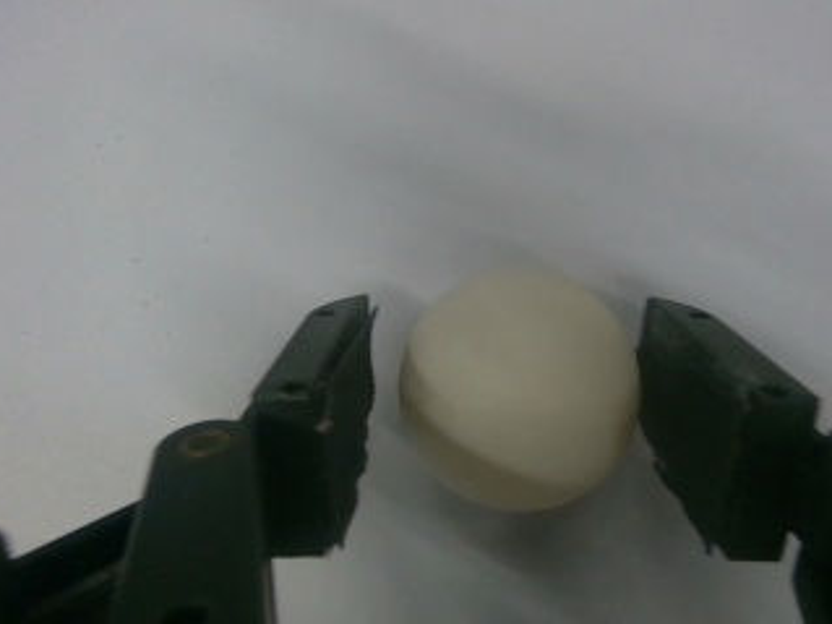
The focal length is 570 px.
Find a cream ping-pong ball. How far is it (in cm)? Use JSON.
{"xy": [520, 385], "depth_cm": 8.9}
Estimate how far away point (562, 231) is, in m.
0.124
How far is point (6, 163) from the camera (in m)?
0.129
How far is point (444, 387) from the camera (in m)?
0.091
